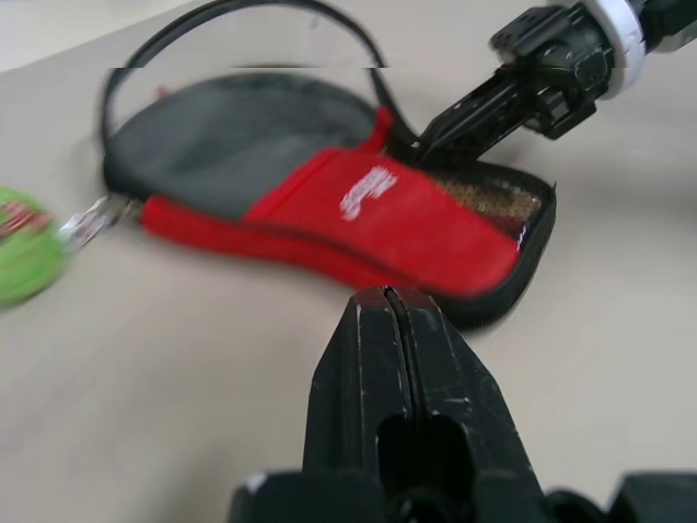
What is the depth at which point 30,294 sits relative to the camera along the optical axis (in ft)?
0.674

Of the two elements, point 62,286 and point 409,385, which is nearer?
point 409,385

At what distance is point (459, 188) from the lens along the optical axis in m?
0.241

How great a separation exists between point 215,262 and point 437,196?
0.121m

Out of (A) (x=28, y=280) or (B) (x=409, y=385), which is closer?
(B) (x=409, y=385)

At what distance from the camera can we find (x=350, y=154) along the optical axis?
0.246 metres

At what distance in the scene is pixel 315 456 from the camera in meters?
0.061

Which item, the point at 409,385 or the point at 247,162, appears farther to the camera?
the point at 247,162

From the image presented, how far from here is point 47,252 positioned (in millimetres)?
211

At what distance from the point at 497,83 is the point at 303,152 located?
115 mm

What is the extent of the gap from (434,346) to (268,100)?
265 mm

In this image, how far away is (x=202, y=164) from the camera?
0.245 meters

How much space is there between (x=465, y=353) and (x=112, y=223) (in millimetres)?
230

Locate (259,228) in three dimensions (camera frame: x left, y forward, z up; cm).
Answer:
(4.3, 21.3, 1.6)

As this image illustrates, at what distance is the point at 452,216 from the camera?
22.1 cm

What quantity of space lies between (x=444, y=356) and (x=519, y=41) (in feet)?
0.692

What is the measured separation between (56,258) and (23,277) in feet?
0.057

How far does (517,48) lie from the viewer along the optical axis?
0.715 feet

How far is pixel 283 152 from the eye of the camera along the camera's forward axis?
255 millimetres

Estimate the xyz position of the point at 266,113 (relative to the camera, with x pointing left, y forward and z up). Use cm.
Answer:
(5.4, 28.4, 9.8)

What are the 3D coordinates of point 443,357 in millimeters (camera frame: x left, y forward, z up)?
(-15, 67, -15)
